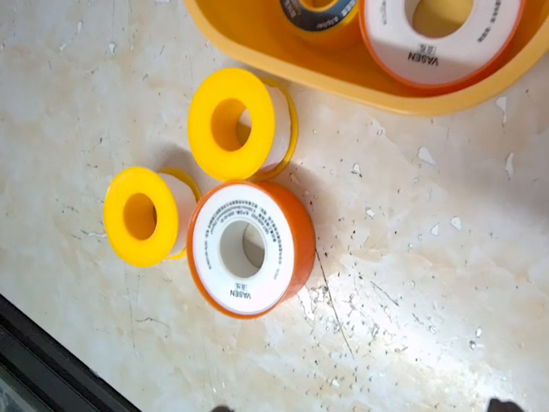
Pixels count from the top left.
Q1. Along the viewing direction, how far away is the spot at pixel (x=341, y=394)?
A1. 0.226 meters

Q2. Depth to the spot at pixel (x=55, y=2), please.
A2. 0.338 meters

Q3. Order the spot at pixel (x=93, y=34) and the spot at pixel (x=317, y=16) by distance to the camera: which is closest?
A3. the spot at pixel (x=317, y=16)

Q4. How far from the camera would you say the spot at pixel (x=357, y=362) is?
A4. 0.219 meters

Q5. Is it the spot at pixel (x=7, y=349) or the spot at pixel (x=248, y=228) that's closer to the camera?
A5. the spot at pixel (x=248, y=228)

Q6. Using depth, how far is the spot at pixel (x=55, y=2) from the spot at pixel (x=93, y=34)?
A6. 0.047 meters

